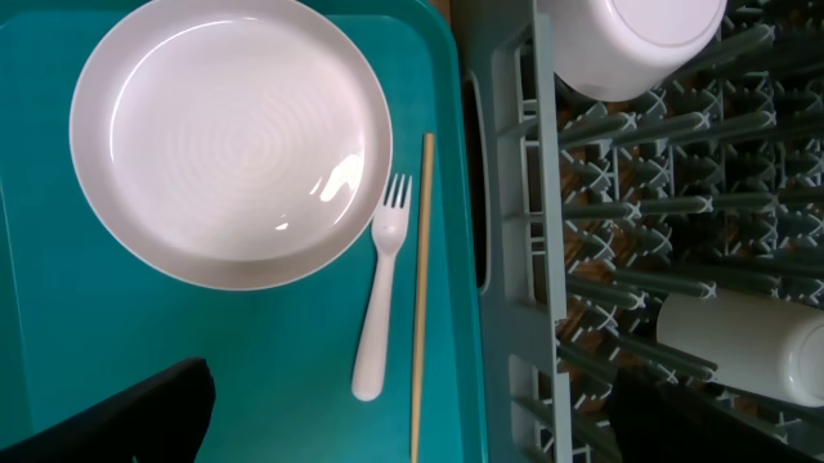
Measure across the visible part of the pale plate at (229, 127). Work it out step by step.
Real size: about 18.5 cm
Edges: (71, 144), (390, 144)
Size in pixels = 390 - 71 = 319 px
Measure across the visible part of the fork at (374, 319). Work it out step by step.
Real size: about 15.9 cm
Edges: (362, 400), (397, 175)
Size in pixels = sqrt((397 - 362)^2 + (400 - 175)^2) = 228 px
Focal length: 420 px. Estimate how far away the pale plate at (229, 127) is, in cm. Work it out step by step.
Distance from the camera = focal length * real size / size in pixels = 420 * 18.5 / 319 = 24.4 cm
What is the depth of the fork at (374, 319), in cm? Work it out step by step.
Distance from the camera = focal length * real size / size in pixels = 420 * 15.9 / 228 = 29.3 cm
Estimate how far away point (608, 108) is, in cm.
31.3
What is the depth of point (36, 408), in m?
0.254
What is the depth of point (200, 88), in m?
0.264
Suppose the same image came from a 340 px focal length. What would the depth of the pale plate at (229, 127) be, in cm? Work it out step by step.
Distance from the camera = focal length * real size / size in pixels = 340 * 18.5 / 319 = 19.7 cm
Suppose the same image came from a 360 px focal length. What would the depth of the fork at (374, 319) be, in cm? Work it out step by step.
Distance from the camera = focal length * real size / size in pixels = 360 * 15.9 / 228 = 25.1 cm
